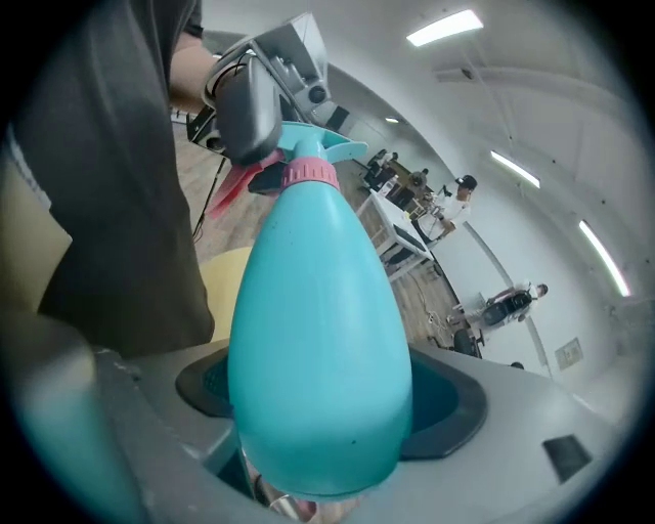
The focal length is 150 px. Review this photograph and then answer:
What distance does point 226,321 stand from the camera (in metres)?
0.37

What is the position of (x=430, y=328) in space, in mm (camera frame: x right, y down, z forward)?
(1802, 1155, 2238)

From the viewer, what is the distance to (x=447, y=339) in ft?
7.63

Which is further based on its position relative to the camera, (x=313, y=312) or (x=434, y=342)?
(x=434, y=342)

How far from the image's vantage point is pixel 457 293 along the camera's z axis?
3669mm

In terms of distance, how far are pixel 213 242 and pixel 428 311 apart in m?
3.44

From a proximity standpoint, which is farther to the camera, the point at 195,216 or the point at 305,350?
the point at 195,216

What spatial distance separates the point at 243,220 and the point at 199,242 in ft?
1.85

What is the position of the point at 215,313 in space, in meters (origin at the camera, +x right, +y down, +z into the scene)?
(-0.303, 0.147, 0.365)

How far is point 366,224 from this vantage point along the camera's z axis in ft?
10.85

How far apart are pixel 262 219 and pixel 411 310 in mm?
2592

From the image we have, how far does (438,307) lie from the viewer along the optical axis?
2.86 m

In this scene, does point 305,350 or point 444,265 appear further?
point 444,265

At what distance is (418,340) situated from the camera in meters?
1.90

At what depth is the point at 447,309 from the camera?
3.06 m

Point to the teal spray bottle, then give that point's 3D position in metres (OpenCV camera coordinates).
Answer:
(318, 317), at (-0.002, 0.018, 0.046)

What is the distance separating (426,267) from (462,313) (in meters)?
1.69

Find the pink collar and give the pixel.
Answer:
[307, 171]

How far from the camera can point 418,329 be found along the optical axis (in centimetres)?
205.6
